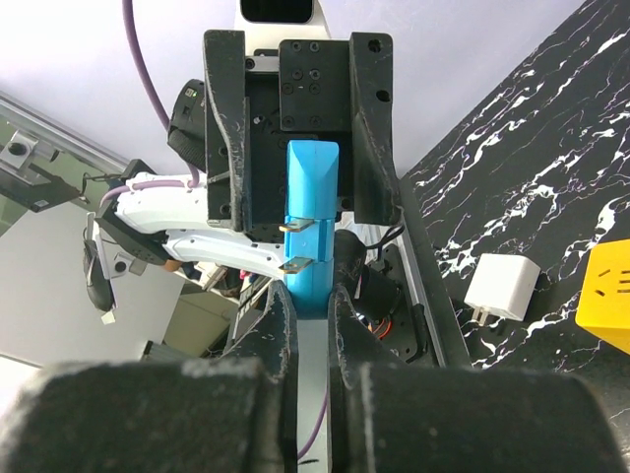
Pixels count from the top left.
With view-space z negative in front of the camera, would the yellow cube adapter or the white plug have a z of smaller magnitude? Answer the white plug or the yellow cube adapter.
the yellow cube adapter
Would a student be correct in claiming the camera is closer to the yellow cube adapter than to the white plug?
yes
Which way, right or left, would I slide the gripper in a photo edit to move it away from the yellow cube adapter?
left
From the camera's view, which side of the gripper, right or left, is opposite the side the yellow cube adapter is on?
left
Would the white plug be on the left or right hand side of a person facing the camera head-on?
left
